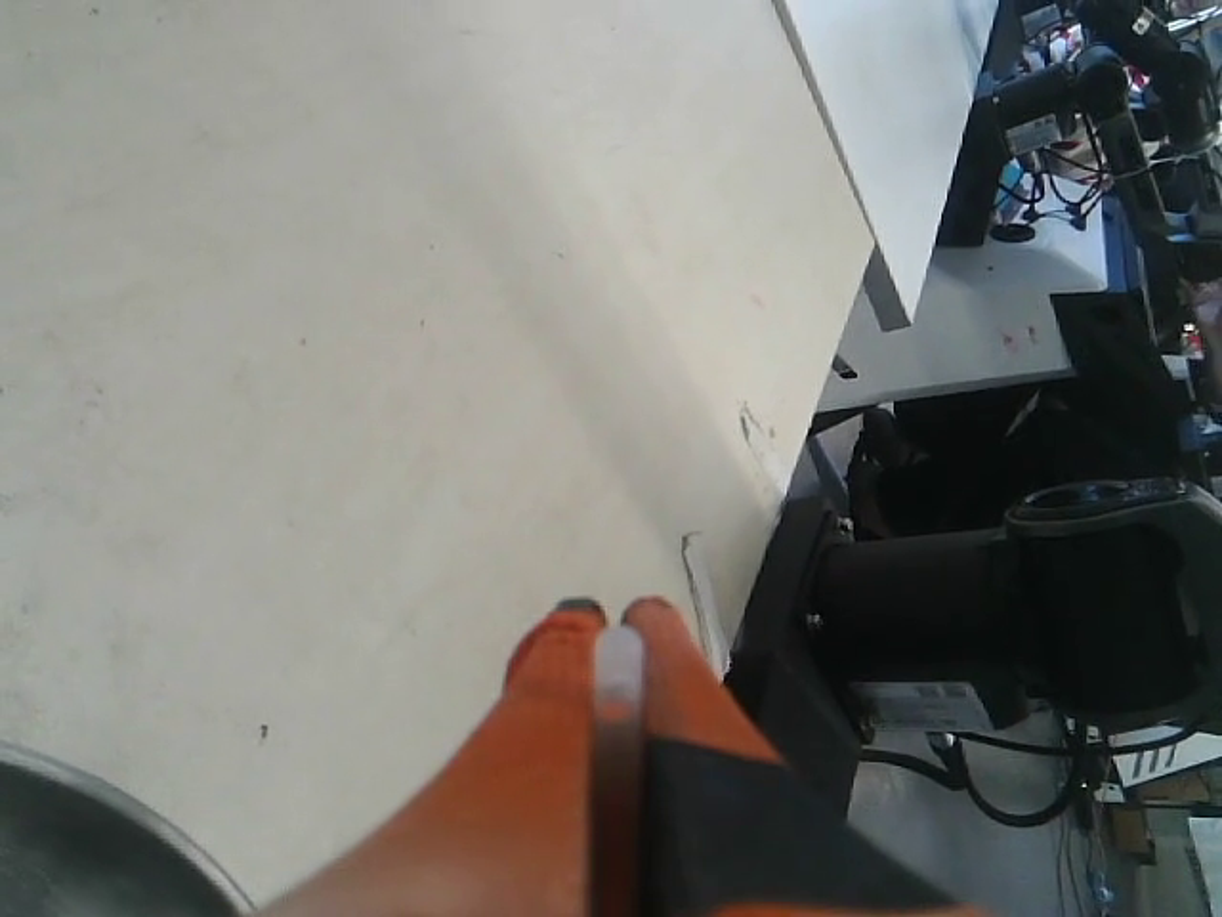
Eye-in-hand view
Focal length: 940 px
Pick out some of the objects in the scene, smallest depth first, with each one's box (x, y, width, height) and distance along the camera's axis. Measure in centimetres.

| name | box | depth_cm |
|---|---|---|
| dark metal bowl | [0, 743, 252, 174] | 19.0 |
| white board | [777, 0, 222, 329] | 90.6 |

